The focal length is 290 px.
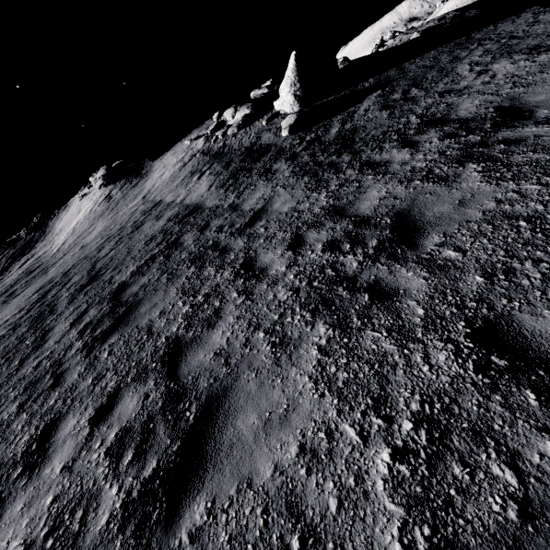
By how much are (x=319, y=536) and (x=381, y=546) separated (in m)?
0.42

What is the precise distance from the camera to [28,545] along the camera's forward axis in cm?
291

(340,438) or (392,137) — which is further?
(392,137)

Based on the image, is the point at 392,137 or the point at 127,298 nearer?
the point at 127,298

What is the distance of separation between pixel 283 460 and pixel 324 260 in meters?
3.01

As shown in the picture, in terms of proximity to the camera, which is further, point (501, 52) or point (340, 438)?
point (501, 52)

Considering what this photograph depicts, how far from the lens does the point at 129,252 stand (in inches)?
393

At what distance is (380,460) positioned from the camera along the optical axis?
226 cm

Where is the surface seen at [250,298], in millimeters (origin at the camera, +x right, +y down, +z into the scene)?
(-413, 397, 4825)

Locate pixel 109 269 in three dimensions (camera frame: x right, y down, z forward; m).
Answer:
(-5.41, -0.17, 9.48)

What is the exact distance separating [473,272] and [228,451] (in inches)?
128

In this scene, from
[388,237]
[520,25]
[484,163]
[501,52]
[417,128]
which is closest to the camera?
[388,237]

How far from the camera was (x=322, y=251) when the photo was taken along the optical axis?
16.6 feet

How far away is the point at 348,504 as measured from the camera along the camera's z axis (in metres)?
2.12

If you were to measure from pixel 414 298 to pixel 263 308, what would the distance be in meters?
2.08

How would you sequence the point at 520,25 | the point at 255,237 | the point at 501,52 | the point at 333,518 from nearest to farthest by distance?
the point at 333,518 < the point at 255,237 < the point at 501,52 < the point at 520,25

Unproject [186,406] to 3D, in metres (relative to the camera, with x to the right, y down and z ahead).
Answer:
(-1.08, 1.60, 3.52)

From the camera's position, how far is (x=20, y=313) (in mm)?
9960

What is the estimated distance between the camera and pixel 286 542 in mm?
2088

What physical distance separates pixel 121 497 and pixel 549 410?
3.81 meters

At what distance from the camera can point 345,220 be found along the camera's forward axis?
560 cm

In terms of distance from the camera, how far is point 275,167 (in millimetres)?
10417

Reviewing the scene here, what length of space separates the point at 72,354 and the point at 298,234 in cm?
524
